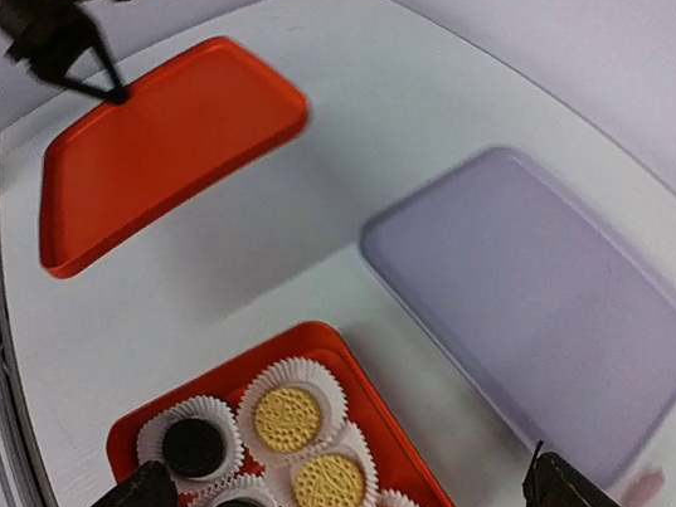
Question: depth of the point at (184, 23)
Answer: 67.9 centimetres

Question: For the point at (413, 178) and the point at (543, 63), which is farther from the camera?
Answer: the point at (543, 63)

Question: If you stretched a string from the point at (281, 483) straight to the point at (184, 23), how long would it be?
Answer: 74.9 centimetres

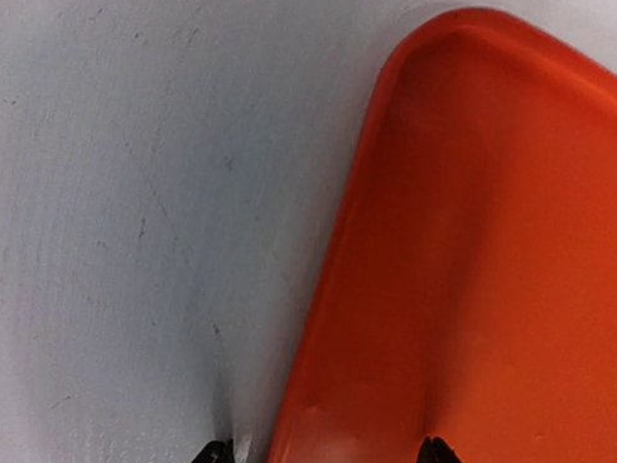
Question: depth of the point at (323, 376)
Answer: 9.2 centimetres

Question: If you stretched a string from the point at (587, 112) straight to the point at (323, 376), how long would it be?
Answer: 9.0 centimetres

